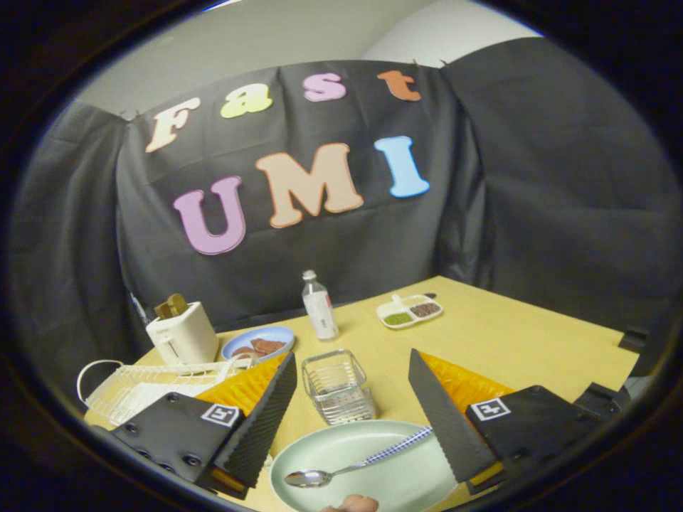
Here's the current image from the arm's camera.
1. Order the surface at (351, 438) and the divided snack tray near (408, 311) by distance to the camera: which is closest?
The surface at (351, 438), by the look of it.
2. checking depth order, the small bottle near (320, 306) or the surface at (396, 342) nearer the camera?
The surface at (396, 342) is in front.
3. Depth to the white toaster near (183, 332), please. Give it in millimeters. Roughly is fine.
The depth is 413 mm.
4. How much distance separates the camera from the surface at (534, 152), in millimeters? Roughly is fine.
That's 555 mm.
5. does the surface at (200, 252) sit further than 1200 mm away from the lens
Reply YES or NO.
NO
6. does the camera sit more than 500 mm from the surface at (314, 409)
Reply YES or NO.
NO
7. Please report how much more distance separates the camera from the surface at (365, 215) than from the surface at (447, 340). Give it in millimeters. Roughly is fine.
Just about 493 mm.
